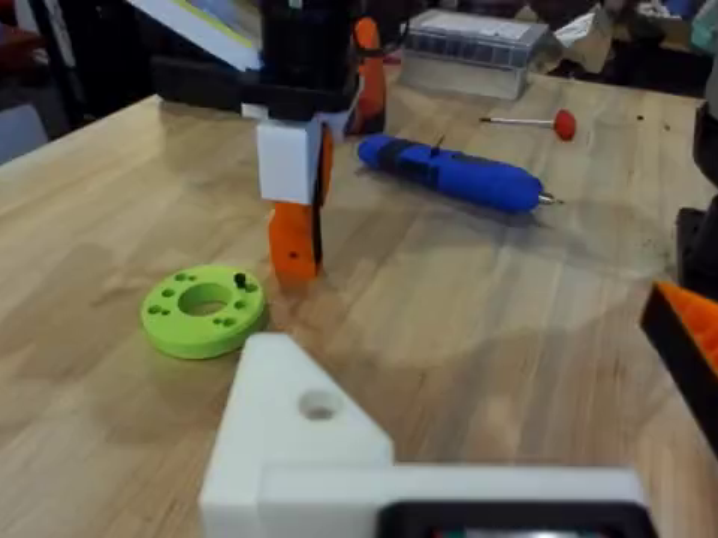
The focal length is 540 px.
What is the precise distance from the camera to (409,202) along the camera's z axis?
0.562 metres

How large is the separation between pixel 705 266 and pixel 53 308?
0.524 meters

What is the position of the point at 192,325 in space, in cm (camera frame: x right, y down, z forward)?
(-11.6, 3.9, 38.7)

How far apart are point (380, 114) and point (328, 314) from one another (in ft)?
1.175

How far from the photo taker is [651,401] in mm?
356

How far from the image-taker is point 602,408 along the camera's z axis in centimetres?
35.2

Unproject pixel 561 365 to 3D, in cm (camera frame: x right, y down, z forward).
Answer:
(14.6, 6.9, 38.2)

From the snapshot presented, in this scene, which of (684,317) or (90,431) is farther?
(90,431)

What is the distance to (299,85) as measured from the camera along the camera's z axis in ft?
1.097

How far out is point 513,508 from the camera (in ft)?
0.310

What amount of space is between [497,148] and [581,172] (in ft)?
0.348

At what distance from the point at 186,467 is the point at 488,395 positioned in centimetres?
19.3

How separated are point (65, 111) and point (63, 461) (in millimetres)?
2598

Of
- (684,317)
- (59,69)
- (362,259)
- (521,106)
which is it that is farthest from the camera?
(59,69)

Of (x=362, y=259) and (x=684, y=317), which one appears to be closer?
(x=684, y=317)

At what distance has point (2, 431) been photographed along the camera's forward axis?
34.4 cm

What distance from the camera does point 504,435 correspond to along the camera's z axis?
1.101 ft

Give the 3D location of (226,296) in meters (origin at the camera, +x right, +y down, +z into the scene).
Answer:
(-0.101, 0.021, 0.425)

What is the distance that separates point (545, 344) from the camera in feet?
1.308

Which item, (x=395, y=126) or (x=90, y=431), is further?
(x=395, y=126)

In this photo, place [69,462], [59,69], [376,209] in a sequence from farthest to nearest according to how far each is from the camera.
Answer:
[59,69]
[376,209]
[69,462]

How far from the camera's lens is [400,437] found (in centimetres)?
33.5

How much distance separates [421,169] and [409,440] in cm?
31.6
